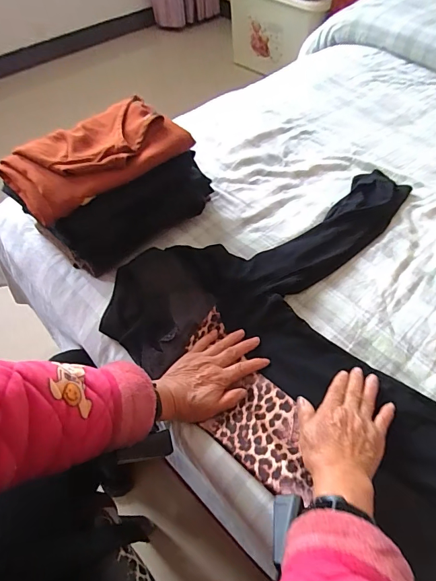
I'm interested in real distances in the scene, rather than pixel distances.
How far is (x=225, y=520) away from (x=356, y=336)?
326 millimetres

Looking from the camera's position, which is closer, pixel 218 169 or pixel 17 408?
pixel 17 408

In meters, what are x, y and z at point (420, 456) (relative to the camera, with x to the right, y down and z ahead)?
(0.243, 0.201, 0.435)

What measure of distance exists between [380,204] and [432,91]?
0.578 metres

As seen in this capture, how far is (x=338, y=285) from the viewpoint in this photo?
1.993 feet

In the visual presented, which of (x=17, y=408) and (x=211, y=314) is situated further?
(x=211, y=314)

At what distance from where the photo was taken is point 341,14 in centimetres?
130.9

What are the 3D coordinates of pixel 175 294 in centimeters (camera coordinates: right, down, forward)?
(-6.5, 1.0, 58.8)

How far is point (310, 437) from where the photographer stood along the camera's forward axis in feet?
1.368

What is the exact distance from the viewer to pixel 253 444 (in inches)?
18.20

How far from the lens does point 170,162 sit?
0.648 metres

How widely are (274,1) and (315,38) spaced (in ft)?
3.545

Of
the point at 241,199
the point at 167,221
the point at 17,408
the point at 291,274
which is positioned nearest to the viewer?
the point at 17,408

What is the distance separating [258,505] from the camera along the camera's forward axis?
1.400ft

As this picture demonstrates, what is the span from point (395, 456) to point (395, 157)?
66.2 centimetres

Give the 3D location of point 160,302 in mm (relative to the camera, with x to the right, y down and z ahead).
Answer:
(-86, 22, 580)

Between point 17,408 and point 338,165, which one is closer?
point 17,408

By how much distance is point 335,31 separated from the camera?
127.0 centimetres

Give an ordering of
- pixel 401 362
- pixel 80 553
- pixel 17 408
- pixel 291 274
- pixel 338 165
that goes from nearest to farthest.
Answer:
pixel 17 408 < pixel 80 553 < pixel 401 362 < pixel 291 274 < pixel 338 165

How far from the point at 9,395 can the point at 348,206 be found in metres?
0.624

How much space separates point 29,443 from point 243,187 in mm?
590

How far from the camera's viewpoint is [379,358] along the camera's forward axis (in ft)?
1.731

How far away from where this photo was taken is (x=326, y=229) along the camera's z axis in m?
0.673
